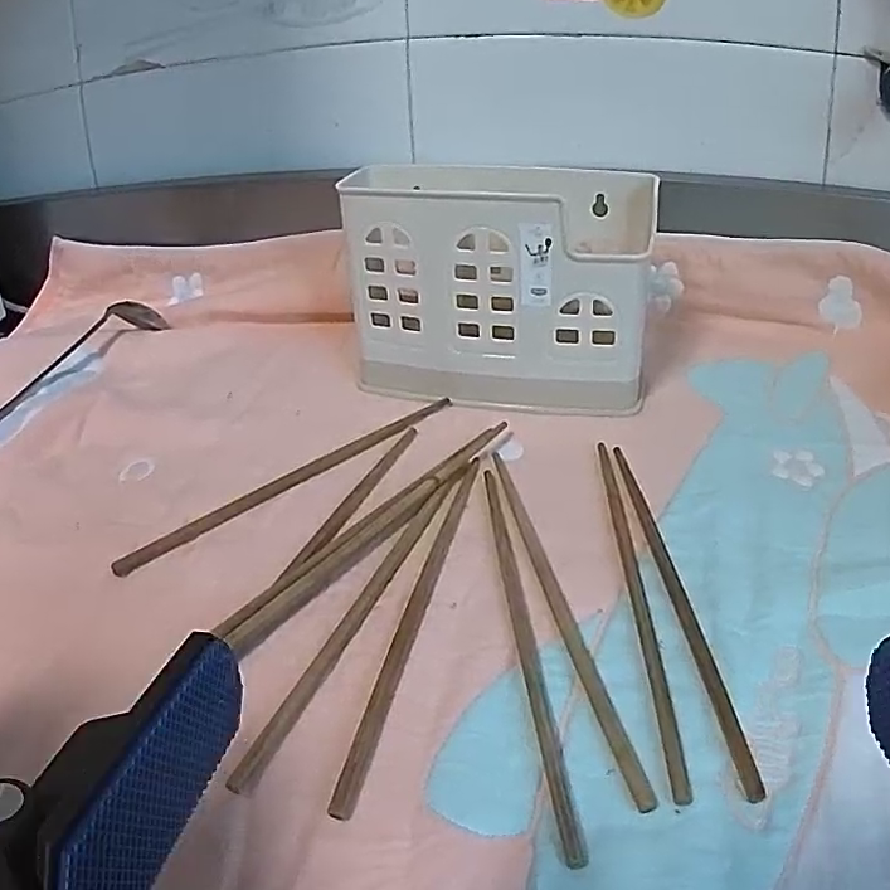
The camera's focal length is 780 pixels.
Judging by the image, how wide do you think the cream perforated plastic utensil holder at (x=496, y=285) is? Report lengths in centimeters. -> 18.8
For the cream perforated plastic utensil holder at (x=496, y=285) and the metal spoon at (x=132, y=312), which is farther from the camera? -> metal spoon
